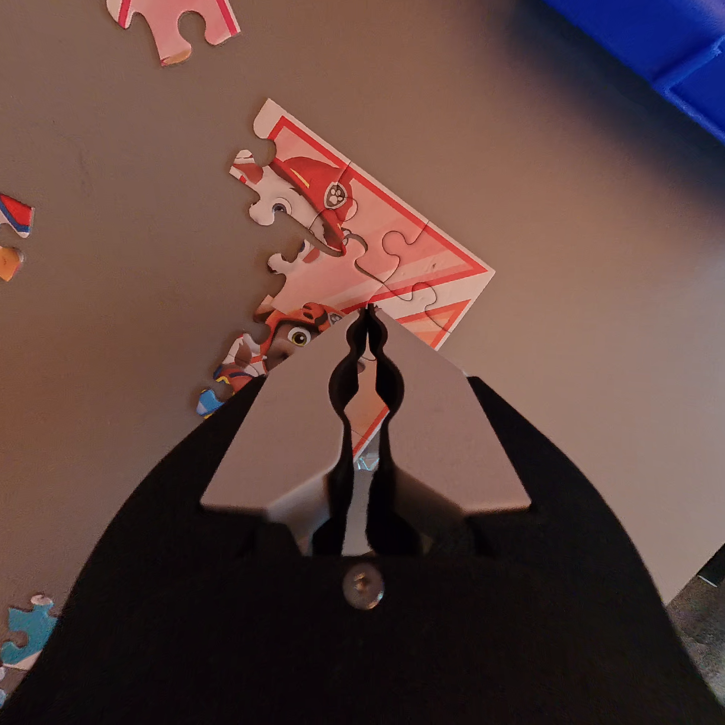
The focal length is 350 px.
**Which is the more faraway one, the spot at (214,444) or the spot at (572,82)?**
The spot at (572,82).

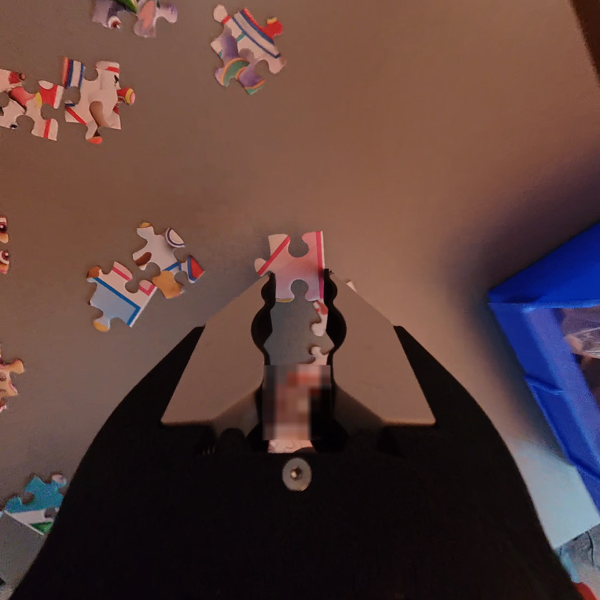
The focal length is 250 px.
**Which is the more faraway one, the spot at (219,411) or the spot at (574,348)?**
The spot at (574,348).

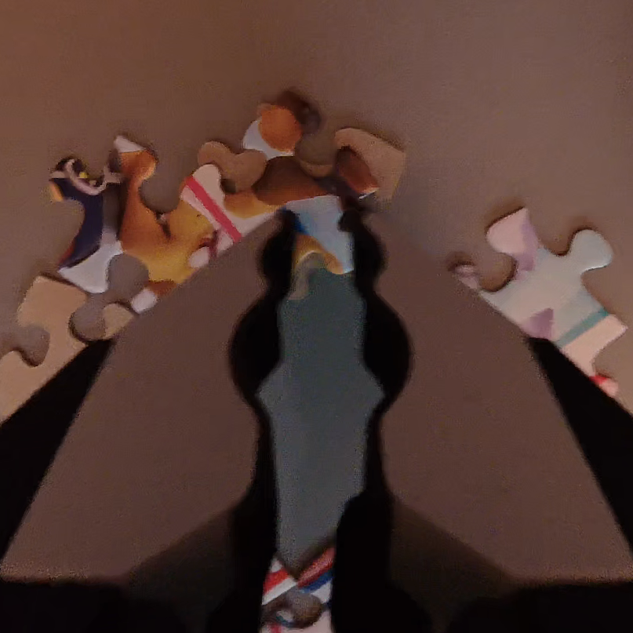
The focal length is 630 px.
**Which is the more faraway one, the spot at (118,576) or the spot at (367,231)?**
The spot at (367,231).

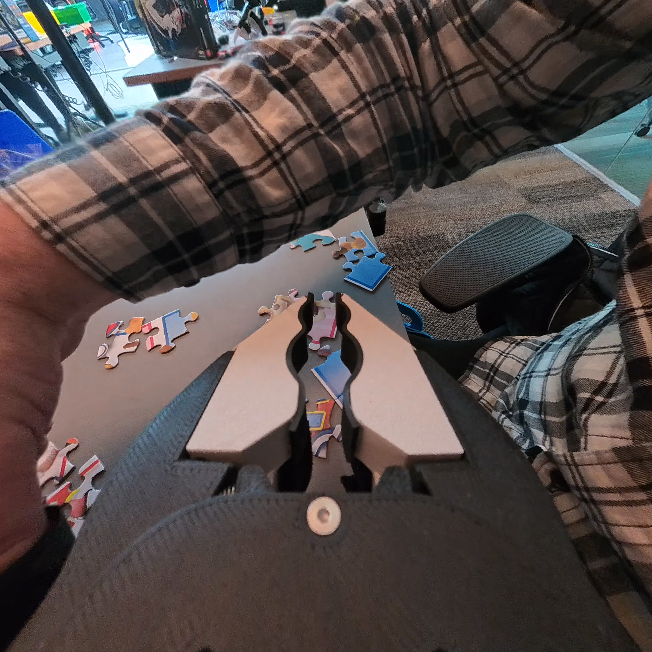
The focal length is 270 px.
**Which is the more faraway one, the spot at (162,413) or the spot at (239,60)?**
The spot at (239,60).

